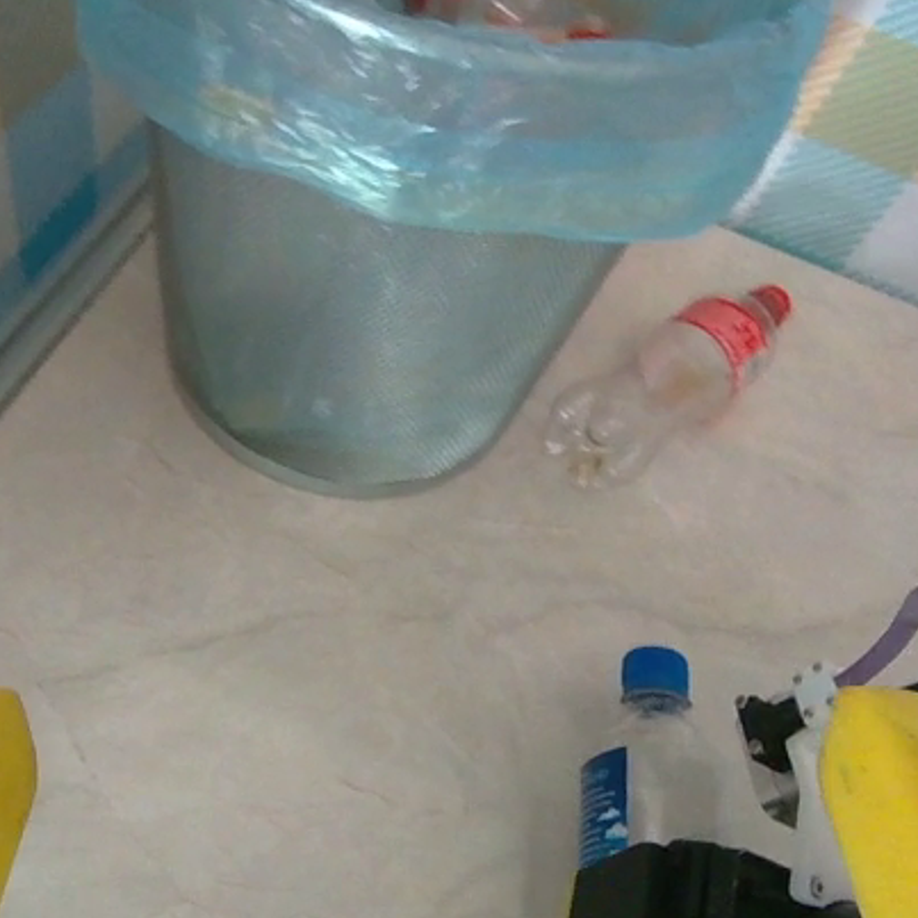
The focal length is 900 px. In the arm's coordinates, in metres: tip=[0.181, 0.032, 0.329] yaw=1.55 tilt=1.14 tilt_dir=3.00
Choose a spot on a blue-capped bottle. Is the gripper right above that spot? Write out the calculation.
Blue-capped bottle: pixel (636, 771)
Going straight down, the gripper lands: below the picture
Error right in the picture ≈ 0.149 m
Error up in the picture ≈ 0.073 m
Picture right, in the arm's axes = (cos(yaw), sin(yaw)) = (cos(1.55), sin(1.55)) = (0.021, 1.000)
Picture up, in the arm's axes = (-sin(yaw), cos(yaw)) = (-1.000, 0.021)
Move = error right × picture right + error up × picture up = 0.149 × (0.021, 1.000) + 0.073 × (-1.000, 0.021) = (-0.070, 0.151) m
Target = tip + move = (0.181, 0.032) + (-0.070, 0.151) = (0.111, 0.183) m
Distance to move = √((-0.070)² + 0.151²) = 0.166 m
Lined up (within 0.02 m)? 0.166 ≥ 0.02, so no
